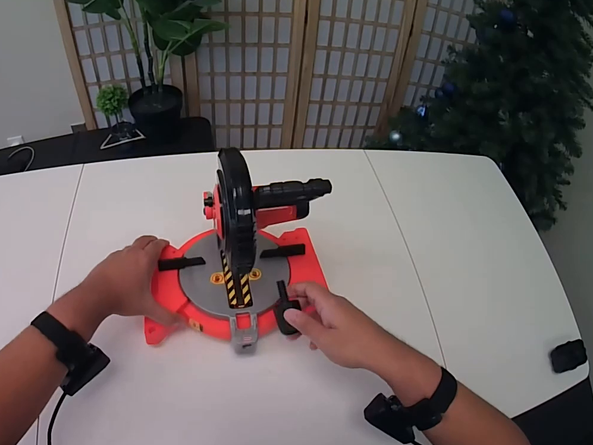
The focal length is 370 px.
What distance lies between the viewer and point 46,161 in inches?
41.87

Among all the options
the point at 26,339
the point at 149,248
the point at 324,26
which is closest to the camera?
the point at 26,339

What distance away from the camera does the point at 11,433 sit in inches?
8.93

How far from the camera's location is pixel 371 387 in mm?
467

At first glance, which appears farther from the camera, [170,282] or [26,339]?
[170,282]

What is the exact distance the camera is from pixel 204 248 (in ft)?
1.671

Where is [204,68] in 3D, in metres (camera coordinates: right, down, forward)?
(-0.295, -0.546, 1.173)

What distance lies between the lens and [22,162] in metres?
1.031

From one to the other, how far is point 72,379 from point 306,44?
3.925ft

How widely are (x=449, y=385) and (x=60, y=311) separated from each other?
42.1 cm

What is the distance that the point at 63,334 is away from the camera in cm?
30.4

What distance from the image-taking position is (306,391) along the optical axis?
449 millimetres

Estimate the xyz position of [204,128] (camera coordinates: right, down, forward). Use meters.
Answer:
(-0.329, -0.353, 1.292)

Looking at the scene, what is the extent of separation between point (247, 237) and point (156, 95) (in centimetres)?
92.0

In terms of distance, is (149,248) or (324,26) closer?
(149,248)

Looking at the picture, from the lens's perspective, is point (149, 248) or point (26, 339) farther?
point (149, 248)

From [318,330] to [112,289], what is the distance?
23.3cm

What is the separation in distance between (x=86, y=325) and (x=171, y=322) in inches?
4.47

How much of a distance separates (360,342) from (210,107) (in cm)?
115.5

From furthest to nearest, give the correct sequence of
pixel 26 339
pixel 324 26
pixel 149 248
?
pixel 324 26 > pixel 149 248 > pixel 26 339

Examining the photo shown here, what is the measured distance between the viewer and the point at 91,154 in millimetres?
1094

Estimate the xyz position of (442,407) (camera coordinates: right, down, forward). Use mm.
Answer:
(162, 182, 324)

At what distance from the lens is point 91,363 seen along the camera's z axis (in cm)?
34.6
